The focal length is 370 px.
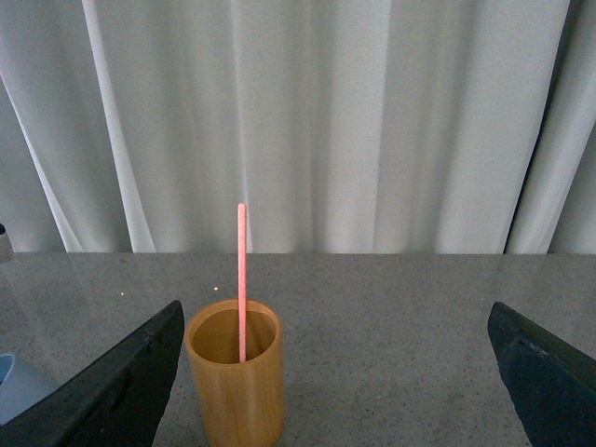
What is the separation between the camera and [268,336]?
341 mm

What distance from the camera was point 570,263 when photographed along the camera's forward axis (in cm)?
61.1

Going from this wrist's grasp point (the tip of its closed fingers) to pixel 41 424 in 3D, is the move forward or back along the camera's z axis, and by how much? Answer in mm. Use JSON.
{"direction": "back", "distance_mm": 40}

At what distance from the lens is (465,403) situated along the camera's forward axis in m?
0.392

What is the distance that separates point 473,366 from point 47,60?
2.232ft

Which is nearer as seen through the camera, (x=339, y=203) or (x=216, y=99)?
(x=216, y=99)

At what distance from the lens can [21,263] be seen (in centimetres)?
63.1

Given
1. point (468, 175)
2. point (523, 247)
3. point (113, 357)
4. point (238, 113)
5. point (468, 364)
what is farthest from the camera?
point (523, 247)

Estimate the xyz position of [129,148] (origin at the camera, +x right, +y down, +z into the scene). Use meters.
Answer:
(-0.248, -0.117, 0.542)

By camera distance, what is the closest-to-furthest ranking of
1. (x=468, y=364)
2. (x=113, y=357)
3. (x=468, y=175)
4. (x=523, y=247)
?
1. (x=113, y=357)
2. (x=468, y=364)
3. (x=468, y=175)
4. (x=523, y=247)

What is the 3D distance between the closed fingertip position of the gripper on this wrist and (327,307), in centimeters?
43.3

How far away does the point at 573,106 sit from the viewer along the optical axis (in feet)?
1.665

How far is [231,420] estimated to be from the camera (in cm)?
31.1

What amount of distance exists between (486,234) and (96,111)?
0.662 meters

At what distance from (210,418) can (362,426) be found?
153 mm

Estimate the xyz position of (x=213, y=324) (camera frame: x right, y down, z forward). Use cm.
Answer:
(-7.8, 8.8, 33.9)

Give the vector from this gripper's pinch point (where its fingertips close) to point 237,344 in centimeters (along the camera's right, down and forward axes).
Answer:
(-6.7, 9.0, 26.0)

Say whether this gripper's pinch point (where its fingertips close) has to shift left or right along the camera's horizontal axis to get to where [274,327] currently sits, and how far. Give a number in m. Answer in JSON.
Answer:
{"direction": "left", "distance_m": 0.029}

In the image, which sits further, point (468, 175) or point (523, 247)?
point (523, 247)

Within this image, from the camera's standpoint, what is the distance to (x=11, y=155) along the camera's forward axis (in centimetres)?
58.7

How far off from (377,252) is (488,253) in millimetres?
193

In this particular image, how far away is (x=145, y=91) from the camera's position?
1.676 ft

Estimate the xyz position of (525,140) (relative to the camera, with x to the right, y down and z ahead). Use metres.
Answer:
(0.338, -0.131, 0.547)

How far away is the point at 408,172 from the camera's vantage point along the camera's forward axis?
576 mm

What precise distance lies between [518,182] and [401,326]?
308mm

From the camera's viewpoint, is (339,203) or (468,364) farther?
(339,203)

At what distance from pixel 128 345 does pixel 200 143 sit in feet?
1.788
